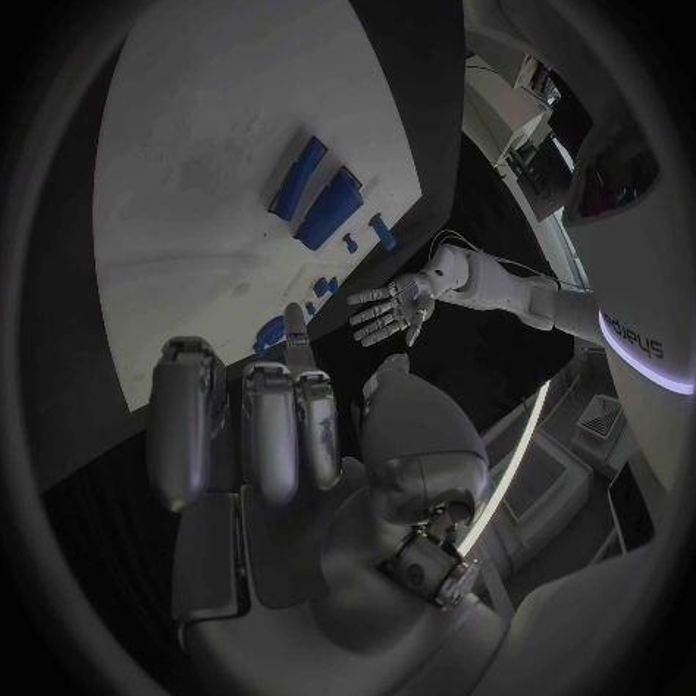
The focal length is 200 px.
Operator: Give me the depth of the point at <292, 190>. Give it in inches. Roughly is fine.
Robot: approximately 5 in
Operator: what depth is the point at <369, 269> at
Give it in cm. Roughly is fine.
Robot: approximately 48 cm
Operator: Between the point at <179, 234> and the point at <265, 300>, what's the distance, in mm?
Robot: approximately 159 mm
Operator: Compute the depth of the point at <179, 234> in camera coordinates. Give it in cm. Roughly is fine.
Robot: approximately 10 cm
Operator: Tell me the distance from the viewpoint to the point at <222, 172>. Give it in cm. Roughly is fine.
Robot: approximately 9 cm
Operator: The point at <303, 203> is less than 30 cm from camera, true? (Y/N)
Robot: Y
